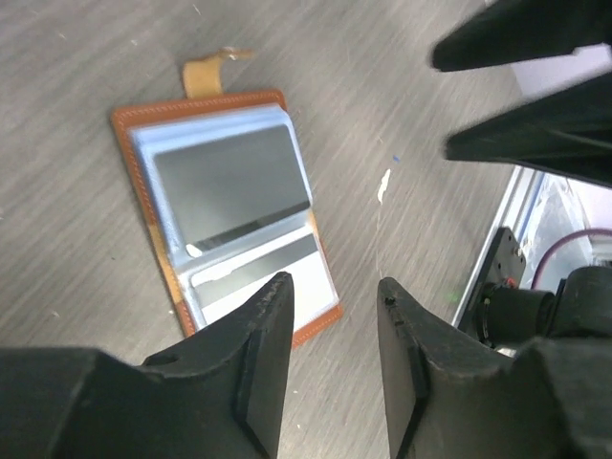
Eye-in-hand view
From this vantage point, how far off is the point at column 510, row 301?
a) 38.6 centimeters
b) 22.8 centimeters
a)
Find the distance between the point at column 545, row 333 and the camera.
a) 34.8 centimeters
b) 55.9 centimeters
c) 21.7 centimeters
a)
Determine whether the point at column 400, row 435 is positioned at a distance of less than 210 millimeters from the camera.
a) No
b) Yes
b)
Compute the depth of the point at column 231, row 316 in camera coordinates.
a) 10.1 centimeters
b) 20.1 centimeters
a)
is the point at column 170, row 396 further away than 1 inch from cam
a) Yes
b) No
a)
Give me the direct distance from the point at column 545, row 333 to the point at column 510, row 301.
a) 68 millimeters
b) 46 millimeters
b)
